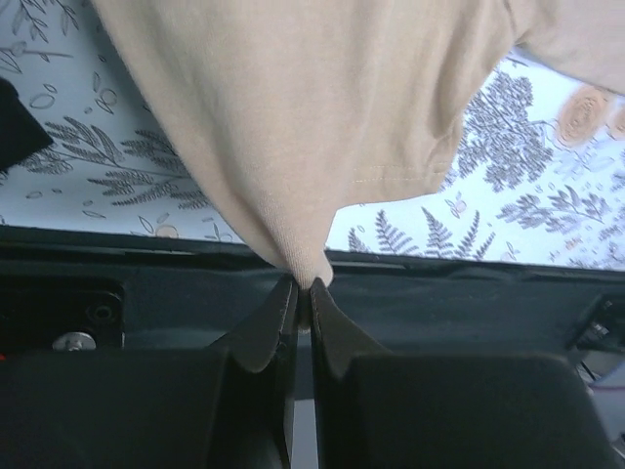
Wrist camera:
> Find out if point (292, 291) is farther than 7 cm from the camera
yes
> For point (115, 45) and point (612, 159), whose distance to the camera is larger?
point (612, 159)
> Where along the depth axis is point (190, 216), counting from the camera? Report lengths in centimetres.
18.8 cm
